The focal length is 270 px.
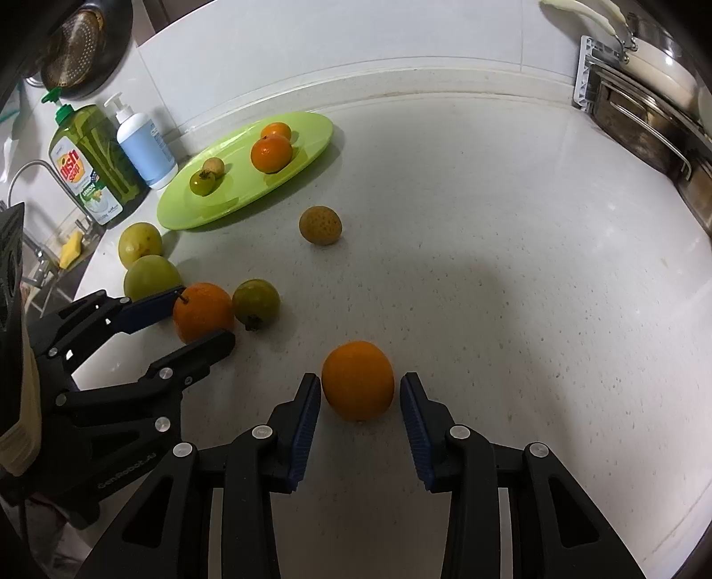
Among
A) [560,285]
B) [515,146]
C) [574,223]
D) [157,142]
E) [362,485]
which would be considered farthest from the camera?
[157,142]

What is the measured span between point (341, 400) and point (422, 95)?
428 mm

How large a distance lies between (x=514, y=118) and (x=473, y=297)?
30.3 centimetres

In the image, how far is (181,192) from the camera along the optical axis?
257 mm

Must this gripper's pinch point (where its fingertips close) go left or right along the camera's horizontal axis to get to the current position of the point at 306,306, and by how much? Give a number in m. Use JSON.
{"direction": "left", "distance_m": 0.033}

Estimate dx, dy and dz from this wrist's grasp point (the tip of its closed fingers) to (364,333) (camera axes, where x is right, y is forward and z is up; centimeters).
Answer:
(0.1, 1.7, 2.2)

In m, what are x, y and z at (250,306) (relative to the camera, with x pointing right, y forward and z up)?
(-0.059, 0.141, 0.000)

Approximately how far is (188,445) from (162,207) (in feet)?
0.950

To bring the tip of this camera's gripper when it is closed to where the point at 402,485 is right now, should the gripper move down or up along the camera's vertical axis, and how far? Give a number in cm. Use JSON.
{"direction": "down", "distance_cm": 4.5}

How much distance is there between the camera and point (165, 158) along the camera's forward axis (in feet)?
0.955

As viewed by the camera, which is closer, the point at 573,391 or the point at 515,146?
the point at 573,391

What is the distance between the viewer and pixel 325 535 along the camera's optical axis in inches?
3.78

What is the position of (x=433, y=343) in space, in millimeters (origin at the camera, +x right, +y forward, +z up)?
(37, 137, -19)

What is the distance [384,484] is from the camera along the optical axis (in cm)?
10.6

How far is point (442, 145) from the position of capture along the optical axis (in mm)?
230

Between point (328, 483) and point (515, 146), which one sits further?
point (515, 146)

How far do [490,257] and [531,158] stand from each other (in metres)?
0.159

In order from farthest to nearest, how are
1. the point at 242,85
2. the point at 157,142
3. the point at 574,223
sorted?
the point at 242,85 → the point at 157,142 → the point at 574,223

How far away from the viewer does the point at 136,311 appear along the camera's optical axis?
0.125 metres

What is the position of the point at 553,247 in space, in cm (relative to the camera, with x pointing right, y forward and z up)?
(13.4, 15.3, 4.1)

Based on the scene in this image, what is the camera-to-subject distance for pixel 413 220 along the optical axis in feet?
0.594

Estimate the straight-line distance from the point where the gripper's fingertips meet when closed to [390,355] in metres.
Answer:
0.020

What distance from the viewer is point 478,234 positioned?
0.167 metres

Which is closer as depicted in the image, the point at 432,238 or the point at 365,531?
the point at 365,531

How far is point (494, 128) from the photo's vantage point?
24.4 cm

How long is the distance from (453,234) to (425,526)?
170 mm

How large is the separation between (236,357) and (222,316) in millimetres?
27
